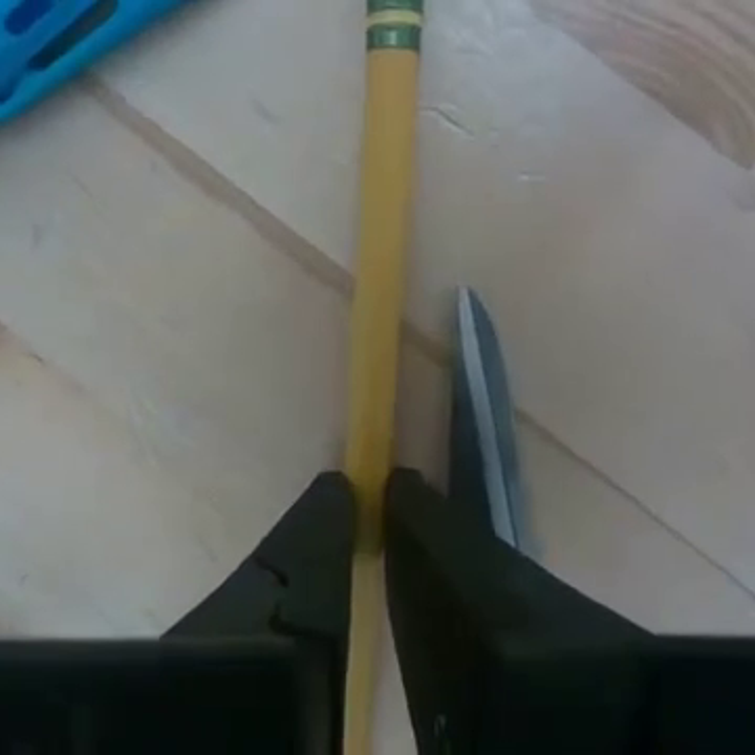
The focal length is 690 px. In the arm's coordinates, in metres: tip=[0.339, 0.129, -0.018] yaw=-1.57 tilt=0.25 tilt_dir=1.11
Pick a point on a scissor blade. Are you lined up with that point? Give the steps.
Scissor blade: at (483, 479)
Going straight down, the gripper lands at: (361, 490)
Error right in the picture: about 0.019 m
Error up in the picture: about 0.005 m
Picture right, in the arm's axes = (cos(yaw), sin(yaw)) = (cos(-1.57), sin(-1.57)) = (0.001, -1.000)
Picture up, in the arm's axes = (-sin(yaw), cos(yaw)) = (1.000, 0.001)
Move = error right * picture right + error up * picture up = 0.019 * (0.001, -1.000) + 0.005 * (1.000, 0.001) = (0.005, -0.019) m
Target = tip + move = (0.339, 0.129) + (0.005, -0.019) = (0.344, 0.110) m
Distance to move = sqrt(0.005^2 + (-0.019)^2) = 0.01965 m
Lined up (within 0.02 m)? 0.01965 < 0.02, so yes
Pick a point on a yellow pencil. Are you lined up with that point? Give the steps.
Yellow pencil: at (393, 103)
Going straight down, the gripper lands at: (361, 490)
Error right in the picture: about 0.003 m
Error up in the picture: about 0.059 m
Picture right, in the arm's axes = (cos(yaw), sin(yaw)) = (cos(-1.57), sin(-1.57)) = (0.001, -1.000)
Picture up, in the arm's axes = (-sin(yaw), cos(yaw)) = (1.000, 0.001)
Move = error right * picture right + error up * picture up = 0.003 * (0.001, -1.000) + 0.059 * (1.000, 0.001) = (0.059, -0.003) m
Target = tip + move = (0.339, 0.129) + (0.059, -0.003) = (0.398, 0.126) m
Distance to move = sqrt(0.059^2 + (-0.003)^2) = 0.059 m
Lined up (within 0.02 m)? 0.059 >= 0.02, so no
